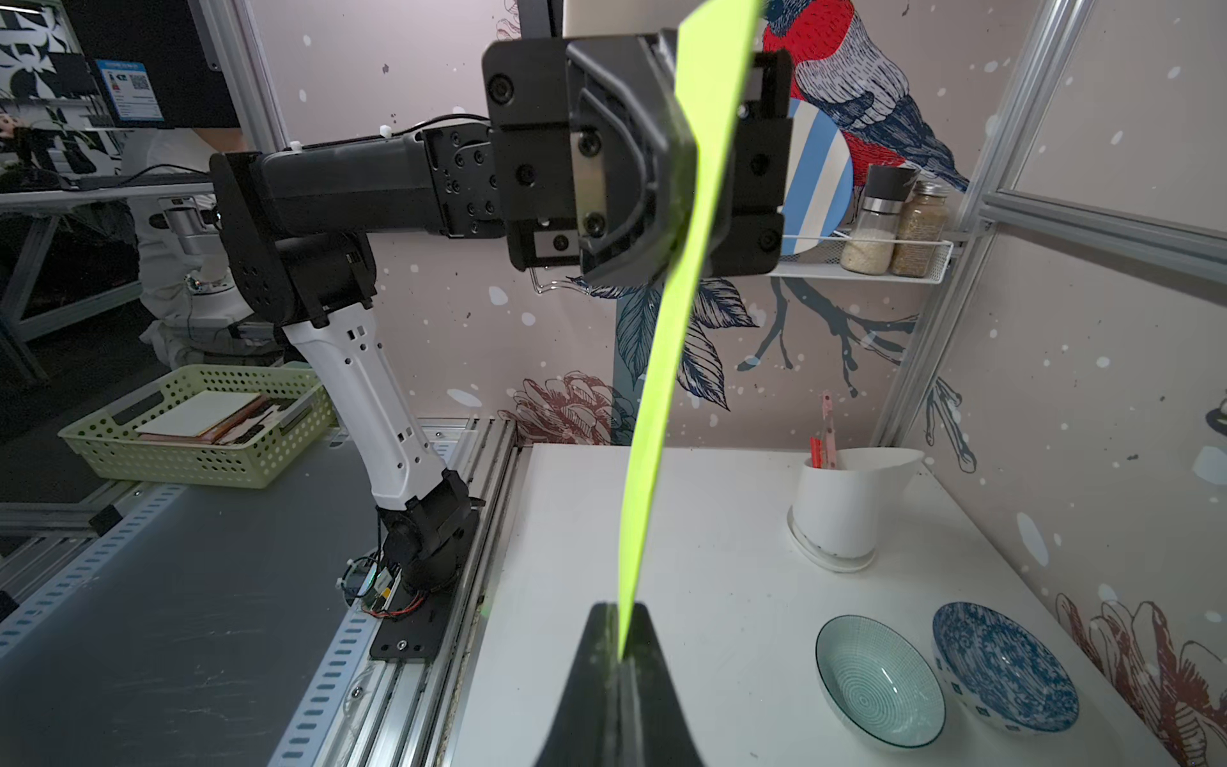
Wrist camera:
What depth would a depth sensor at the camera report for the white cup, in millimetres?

The white cup sits about 528 millimetres away.

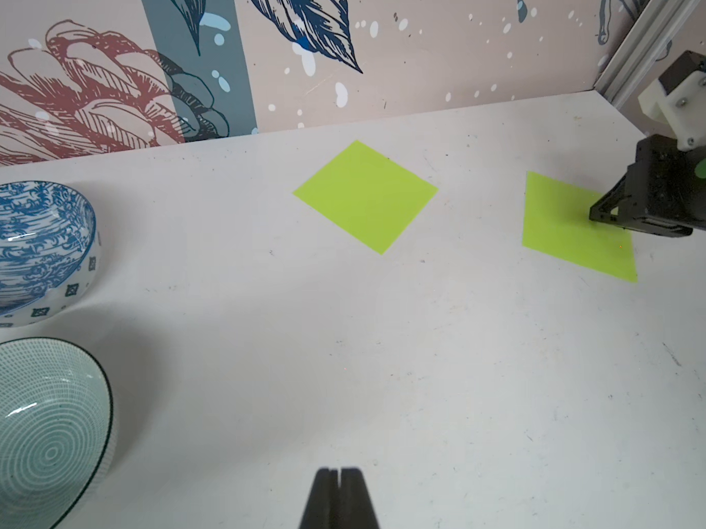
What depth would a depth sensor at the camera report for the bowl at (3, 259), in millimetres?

The bowl at (3, 259) sits about 281 millimetres away.

